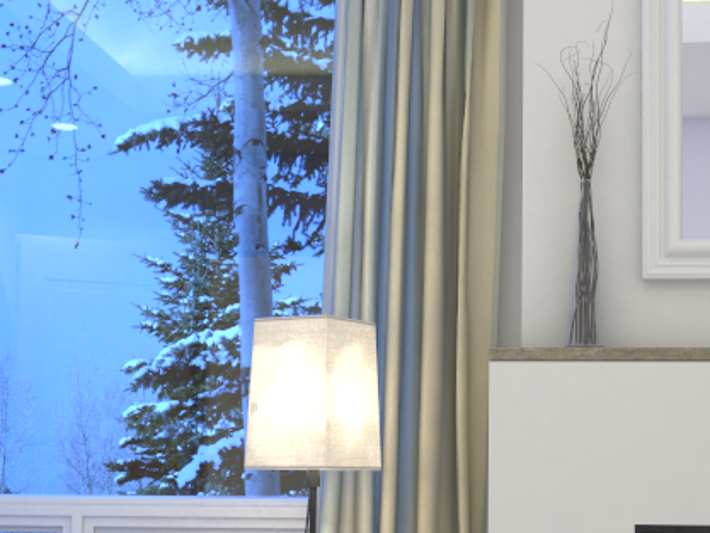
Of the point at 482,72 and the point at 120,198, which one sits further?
the point at 120,198

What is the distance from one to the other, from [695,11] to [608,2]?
0.60 ft

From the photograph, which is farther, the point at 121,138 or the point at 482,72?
the point at 121,138

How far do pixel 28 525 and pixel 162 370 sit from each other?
19.2 inches

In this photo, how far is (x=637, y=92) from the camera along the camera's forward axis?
315cm

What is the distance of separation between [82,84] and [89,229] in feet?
1.19

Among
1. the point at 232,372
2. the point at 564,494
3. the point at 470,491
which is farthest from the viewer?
the point at 232,372

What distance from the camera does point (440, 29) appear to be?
3.53 metres

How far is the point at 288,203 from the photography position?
371 centimetres

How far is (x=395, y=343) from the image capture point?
3435mm

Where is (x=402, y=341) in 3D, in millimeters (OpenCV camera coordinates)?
(110, 173, 3474)

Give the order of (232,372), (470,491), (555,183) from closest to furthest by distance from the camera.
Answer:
(555,183) → (470,491) → (232,372)

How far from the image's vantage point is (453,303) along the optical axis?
11.5ft

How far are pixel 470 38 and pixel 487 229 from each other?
44 cm

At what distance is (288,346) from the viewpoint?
10.4 ft

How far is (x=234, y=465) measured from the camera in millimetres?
3643

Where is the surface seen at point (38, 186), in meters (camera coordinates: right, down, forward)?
(-0.78, -0.19, 3.81)

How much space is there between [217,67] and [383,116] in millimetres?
481

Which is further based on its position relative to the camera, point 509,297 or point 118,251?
point 118,251

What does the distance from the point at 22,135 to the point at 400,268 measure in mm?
1050

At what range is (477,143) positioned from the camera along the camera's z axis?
3.52m

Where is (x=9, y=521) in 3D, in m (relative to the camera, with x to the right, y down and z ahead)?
(-0.83, 0.61, 3.64)

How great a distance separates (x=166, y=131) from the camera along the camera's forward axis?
12.4 feet
